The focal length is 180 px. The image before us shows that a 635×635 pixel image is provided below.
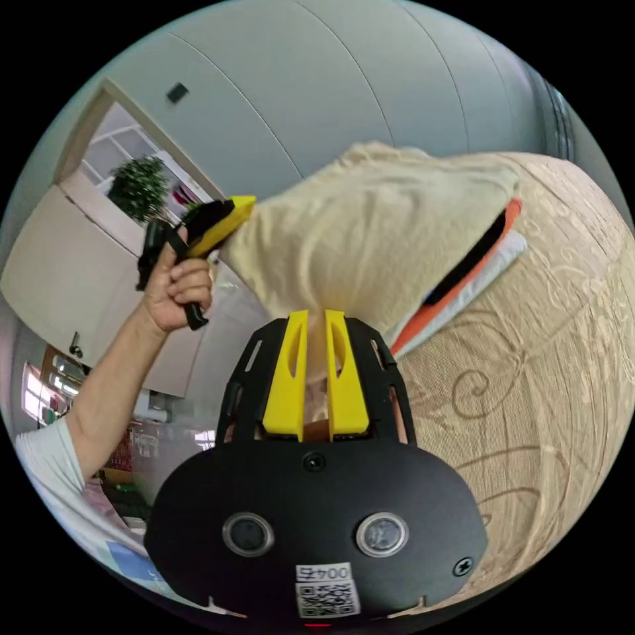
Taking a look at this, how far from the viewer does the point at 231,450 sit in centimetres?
4.6

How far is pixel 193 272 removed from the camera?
0.643ft

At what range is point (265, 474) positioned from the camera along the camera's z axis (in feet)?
0.135

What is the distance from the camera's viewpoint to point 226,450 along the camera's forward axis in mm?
46

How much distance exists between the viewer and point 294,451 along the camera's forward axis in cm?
4.8
